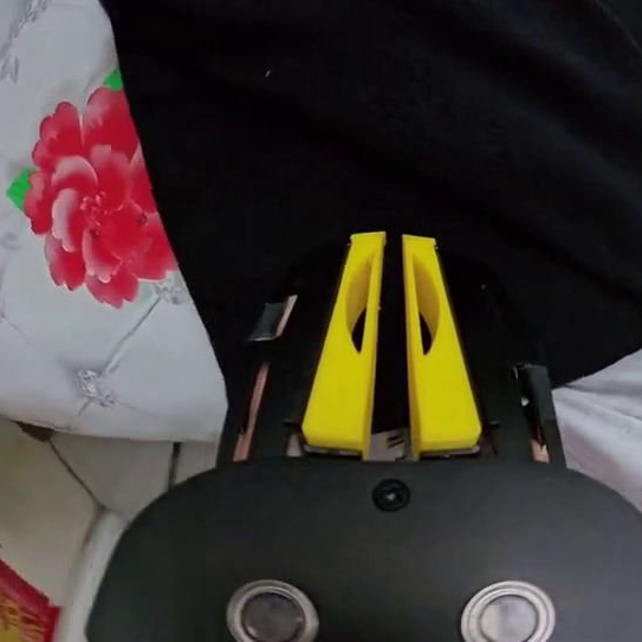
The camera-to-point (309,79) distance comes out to 11 centimetres.
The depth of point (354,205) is 14 centimetres.
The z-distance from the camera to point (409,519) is 5 centimetres.
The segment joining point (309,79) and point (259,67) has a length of 2 centimetres.
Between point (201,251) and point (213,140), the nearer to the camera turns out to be point (213,140).
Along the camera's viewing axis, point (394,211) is 14 centimetres out.
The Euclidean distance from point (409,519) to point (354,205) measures 12 centimetres.
